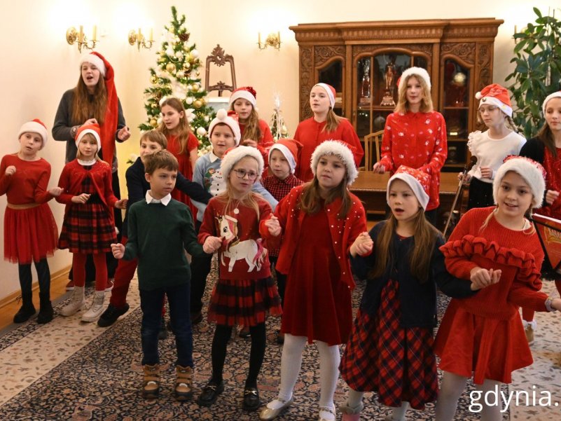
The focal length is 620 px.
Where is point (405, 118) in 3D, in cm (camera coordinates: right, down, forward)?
(81, -60, 401)

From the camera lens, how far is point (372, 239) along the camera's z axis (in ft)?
7.99

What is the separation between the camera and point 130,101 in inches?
255

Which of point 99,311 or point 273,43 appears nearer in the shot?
point 99,311

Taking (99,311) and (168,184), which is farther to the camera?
(99,311)

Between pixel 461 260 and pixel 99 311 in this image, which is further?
pixel 99 311

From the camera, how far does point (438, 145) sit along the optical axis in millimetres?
3951

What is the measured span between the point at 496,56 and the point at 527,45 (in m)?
0.69

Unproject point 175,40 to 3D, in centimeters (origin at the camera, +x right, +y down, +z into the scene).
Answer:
(-105, -170, 616)

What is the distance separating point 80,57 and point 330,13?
3529 mm

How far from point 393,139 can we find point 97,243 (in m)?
2.02

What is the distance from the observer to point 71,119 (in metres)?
4.26

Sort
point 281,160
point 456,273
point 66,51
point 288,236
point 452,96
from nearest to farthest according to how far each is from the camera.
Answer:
point 456,273, point 288,236, point 281,160, point 66,51, point 452,96

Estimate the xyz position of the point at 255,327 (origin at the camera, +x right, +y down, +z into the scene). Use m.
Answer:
(-0.11, 0.52, 2.77)

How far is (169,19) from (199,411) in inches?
212

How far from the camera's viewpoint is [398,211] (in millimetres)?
2361

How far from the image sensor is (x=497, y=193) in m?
2.32

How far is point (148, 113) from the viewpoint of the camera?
616 centimetres

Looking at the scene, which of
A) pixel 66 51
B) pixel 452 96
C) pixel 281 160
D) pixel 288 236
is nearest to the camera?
pixel 288 236

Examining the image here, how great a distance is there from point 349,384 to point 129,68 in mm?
4814

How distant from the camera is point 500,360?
7.38 feet

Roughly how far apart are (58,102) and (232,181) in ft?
9.10

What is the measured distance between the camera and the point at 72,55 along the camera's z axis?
16.8 feet
